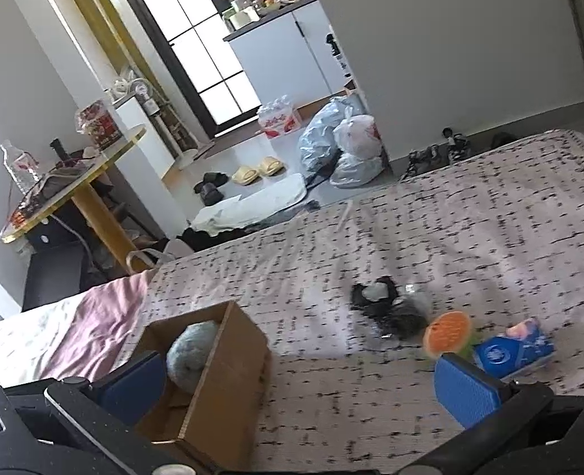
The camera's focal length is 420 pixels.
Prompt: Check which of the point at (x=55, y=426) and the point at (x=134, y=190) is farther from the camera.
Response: The point at (x=134, y=190)

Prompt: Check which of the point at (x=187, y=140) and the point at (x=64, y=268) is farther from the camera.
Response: The point at (x=187, y=140)

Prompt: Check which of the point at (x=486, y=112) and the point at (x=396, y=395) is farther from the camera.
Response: The point at (x=486, y=112)

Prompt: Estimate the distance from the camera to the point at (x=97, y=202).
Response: 1.14 m

